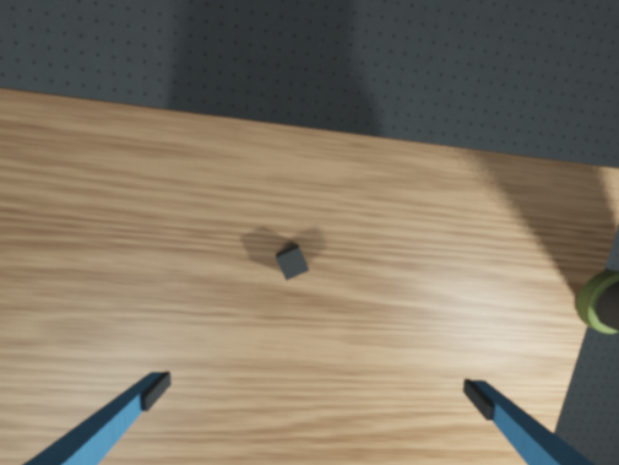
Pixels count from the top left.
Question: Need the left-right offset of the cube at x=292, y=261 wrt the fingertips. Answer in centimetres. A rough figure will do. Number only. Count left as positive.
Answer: +3

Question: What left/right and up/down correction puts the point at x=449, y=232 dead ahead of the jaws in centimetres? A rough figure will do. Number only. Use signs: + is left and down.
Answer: (-18, -4)

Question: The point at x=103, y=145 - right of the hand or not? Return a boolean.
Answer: false

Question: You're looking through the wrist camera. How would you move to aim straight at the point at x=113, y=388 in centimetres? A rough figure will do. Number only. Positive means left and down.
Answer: (+28, +17)

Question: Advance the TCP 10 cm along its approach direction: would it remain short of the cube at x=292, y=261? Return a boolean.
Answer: true

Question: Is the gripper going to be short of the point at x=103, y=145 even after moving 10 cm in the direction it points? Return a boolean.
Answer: true

